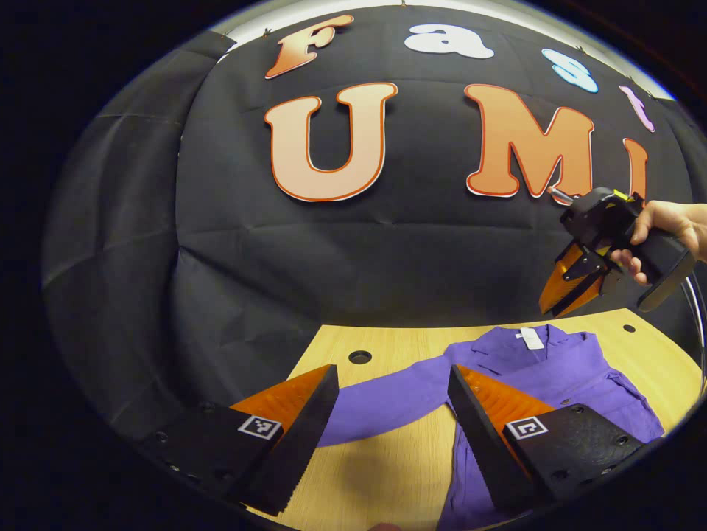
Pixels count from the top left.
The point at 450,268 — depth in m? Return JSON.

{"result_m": 0.551}

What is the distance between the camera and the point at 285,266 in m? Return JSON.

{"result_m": 0.625}

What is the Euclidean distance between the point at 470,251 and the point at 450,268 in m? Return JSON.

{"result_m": 0.072}

